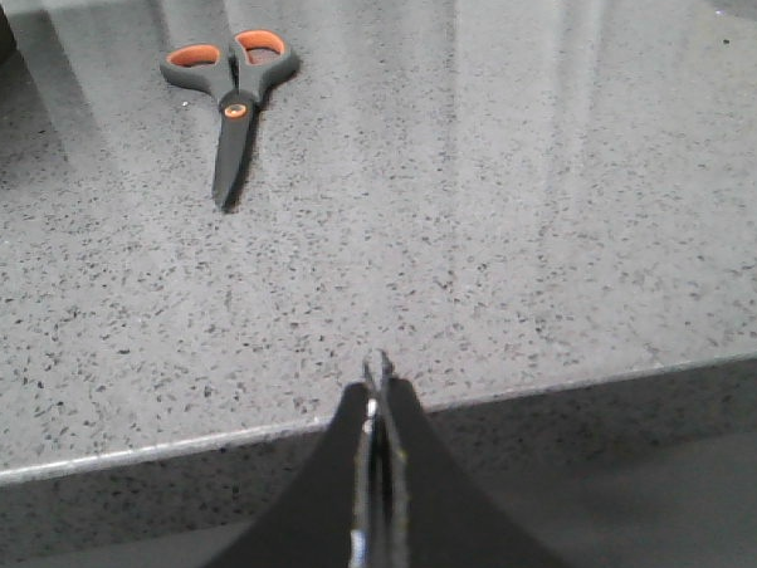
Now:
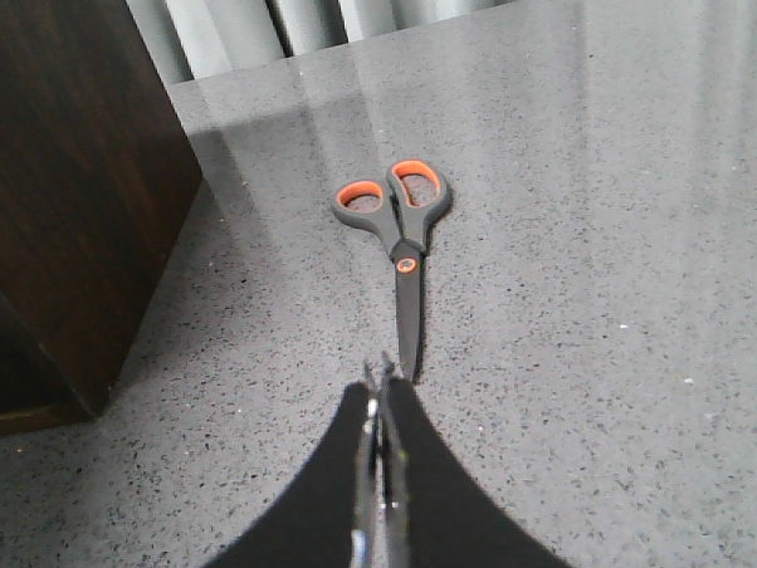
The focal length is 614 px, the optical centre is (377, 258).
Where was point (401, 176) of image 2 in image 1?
[247, 47]
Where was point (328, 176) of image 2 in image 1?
[164, 48]
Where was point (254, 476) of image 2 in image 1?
[9, 300]
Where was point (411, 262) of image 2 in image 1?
[241, 107]
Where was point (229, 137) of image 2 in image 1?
[57, 18]
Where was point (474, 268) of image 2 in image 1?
[313, 120]
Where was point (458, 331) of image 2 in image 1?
[286, 169]
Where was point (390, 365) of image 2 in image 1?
[202, 198]
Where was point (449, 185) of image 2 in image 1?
[297, 55]
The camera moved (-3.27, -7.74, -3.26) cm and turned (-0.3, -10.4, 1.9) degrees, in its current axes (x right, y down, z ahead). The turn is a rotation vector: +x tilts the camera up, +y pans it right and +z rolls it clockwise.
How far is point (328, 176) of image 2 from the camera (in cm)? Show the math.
Same point in image 1: (164, 48)
Lens distortion: small
With the camera's turn undone = (164, 48) rotated by (0.3, 10.4, -1.9) degrees = (276, 59)
Shift in y = 59 - 176 = -117 px
Pixels from centre = 59 - 258 = -199 px
Depth = (focal length * move down - pixels from centre * move ahead) / shift = (614 * (-7.74) - (-199) * (-3.26)) / (-117) = (-4752.36 - 648.74) / (-117) = -5401.1 / (-117) = 46.2 cm
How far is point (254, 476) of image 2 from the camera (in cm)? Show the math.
Same point in image 1: (9, 300)
Lens distortion: small
With the camera's turn undone = (9, 300) rotated by (0.3, 10.4, -1.9) degrees = (148, 303)
Shift in y = 303 - 476 = -173 px
Pixels from centre = 303 - 258 = 45 px
Depth = (focal length * move down - pixels from centre * move ahead) / shift = (614 * (-7.74) - 45 * (-3.26)) / (-173) = (-4752.36 - (-146.7)) / (-173) = -4605.66 / (-173) = 26.6 cm
